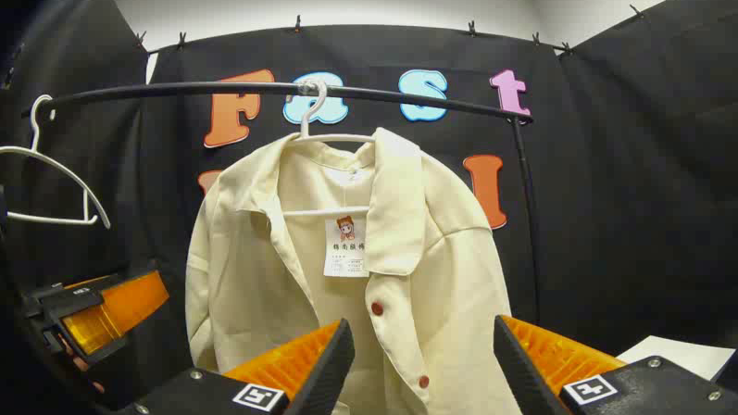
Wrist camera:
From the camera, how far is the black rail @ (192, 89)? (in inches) 12.9 inches
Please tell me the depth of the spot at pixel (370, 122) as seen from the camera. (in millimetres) 1066 millimetres
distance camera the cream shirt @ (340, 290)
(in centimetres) 34.8 centimetres
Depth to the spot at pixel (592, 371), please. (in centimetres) 7.1 centimetres
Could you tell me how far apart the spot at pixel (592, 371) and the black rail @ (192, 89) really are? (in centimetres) 48.8 centimetres
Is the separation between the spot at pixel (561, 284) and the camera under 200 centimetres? yep
